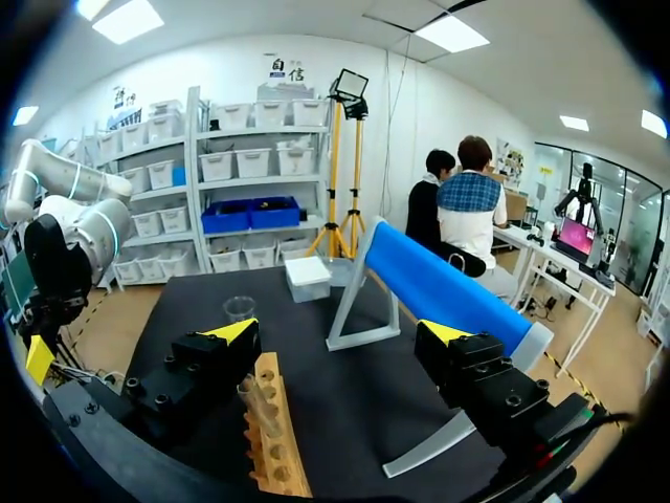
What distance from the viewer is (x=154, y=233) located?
1.52 m

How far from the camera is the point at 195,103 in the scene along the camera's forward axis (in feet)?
3.96

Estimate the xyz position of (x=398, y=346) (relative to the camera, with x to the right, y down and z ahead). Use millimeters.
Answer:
(125, 214, 425)

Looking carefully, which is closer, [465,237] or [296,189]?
[465,237]

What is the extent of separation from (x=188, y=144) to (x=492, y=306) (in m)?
1.98

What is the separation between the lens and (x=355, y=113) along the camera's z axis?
177.5 cm

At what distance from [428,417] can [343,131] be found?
2.45 m

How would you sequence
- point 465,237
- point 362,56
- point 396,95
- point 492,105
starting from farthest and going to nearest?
point 492,105 > point 396,95 > point 362,56 > point 465,237

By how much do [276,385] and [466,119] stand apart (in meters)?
3.79

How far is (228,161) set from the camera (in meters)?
1.54

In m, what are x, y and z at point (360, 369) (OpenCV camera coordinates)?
(0.040, 0.234, 0.372)

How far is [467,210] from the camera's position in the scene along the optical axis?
39.50 inches

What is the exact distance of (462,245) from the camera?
1044 millimetres

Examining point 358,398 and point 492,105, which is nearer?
point 358,398

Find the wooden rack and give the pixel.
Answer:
(273, 440)

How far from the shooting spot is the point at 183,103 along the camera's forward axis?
1.50 metres

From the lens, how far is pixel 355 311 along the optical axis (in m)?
0.54

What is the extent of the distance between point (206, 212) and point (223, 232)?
34.5 cm
